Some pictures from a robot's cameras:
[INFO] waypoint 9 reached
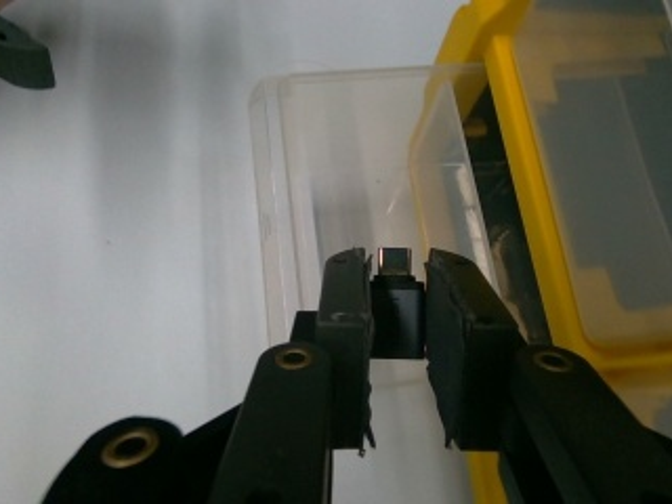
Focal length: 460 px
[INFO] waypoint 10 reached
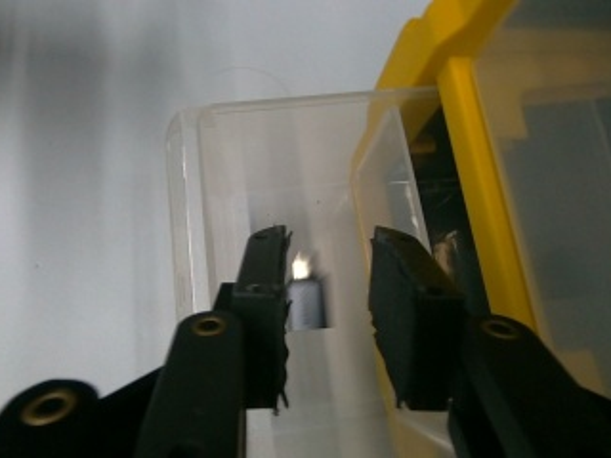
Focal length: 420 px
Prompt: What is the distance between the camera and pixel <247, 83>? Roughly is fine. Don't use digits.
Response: Twenty-six centimetres.

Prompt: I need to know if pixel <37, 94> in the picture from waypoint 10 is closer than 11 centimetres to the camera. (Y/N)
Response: N.

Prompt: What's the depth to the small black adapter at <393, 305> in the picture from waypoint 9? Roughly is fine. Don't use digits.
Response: Nine centimetres.

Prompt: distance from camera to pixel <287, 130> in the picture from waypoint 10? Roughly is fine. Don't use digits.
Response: Fifteen centimetres.

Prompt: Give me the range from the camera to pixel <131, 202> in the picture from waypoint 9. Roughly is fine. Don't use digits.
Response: Twenty-six centimetres.

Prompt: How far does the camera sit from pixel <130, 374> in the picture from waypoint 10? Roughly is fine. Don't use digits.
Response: Twenty-one centimetres.

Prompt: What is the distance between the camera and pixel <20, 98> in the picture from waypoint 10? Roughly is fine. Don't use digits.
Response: Twenty-four centimetres.

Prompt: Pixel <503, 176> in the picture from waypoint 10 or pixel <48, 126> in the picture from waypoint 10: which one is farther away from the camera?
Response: Pixel <48, 126> in the picture from waypoint 10.

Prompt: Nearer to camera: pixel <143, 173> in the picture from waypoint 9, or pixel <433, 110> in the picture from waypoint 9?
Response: Pixel <433, 110> in the picture from waypoint 9.

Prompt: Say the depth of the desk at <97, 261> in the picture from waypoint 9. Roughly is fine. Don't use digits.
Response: Twenty-five centimetres.

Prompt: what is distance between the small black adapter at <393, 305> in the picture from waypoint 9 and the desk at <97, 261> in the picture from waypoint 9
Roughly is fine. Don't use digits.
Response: Twenty-two centimetres.

